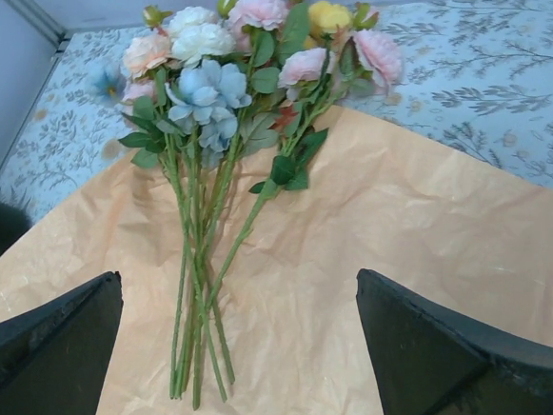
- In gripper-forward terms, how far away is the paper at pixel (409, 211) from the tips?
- The paper at pixel (409, 211) is 16.8cm ahead.
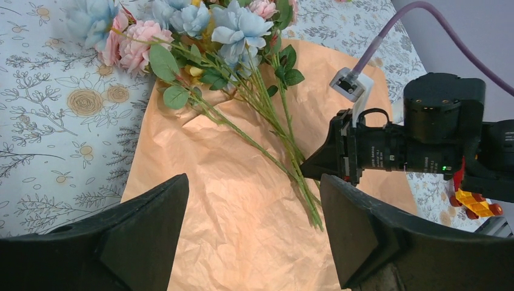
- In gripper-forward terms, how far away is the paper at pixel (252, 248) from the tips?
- The paper at pixel (252, 248) is 4.7cm ahead.
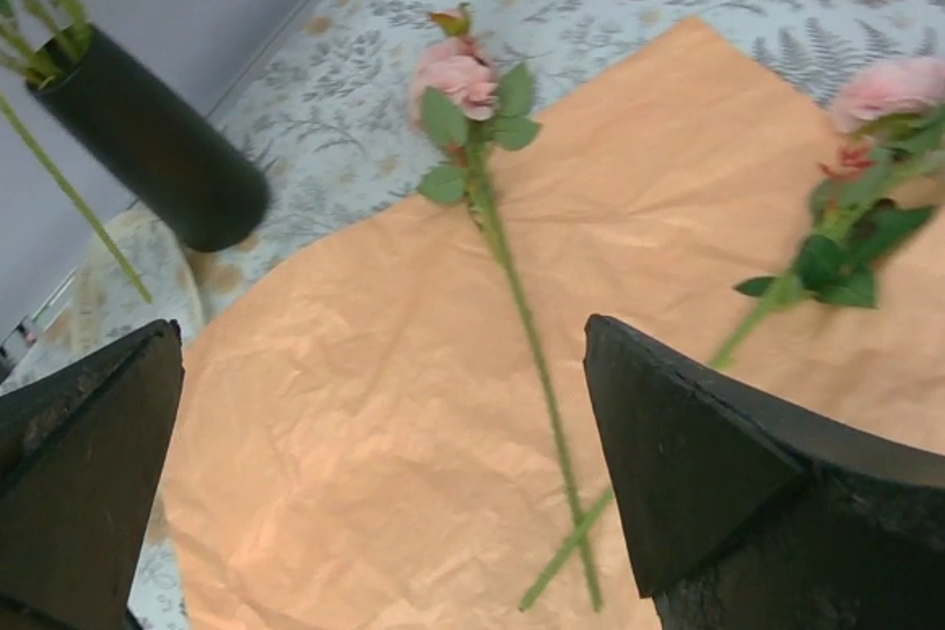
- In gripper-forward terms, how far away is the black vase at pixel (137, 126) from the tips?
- The black vase at pixel (137, 126) is 32.8cm ahead.
